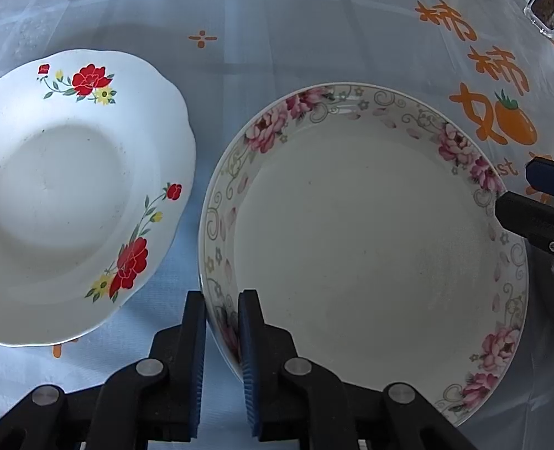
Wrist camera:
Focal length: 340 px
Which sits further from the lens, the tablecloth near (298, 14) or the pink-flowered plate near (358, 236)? The tablecloth, by depth.
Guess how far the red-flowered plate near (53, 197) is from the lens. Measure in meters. It's about 0.163 m away.
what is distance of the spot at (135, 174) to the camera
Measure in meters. It's roughly 0.171 m from the lens.
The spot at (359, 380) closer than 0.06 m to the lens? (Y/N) N
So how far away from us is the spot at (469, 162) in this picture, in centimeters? That's 17.5 cm.
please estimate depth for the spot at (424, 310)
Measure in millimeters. Maybe 161 mm.
